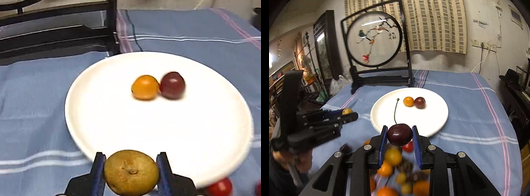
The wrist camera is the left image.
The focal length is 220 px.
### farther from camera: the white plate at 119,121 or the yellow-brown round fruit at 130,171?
the white plate

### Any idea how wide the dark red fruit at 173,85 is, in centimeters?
3.9 cm

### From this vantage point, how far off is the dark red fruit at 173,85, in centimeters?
31.6 cm

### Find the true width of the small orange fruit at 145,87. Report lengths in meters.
0.041 m

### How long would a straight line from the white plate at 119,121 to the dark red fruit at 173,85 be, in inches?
3.7 in

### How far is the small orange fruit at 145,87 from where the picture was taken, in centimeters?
31.4 cm

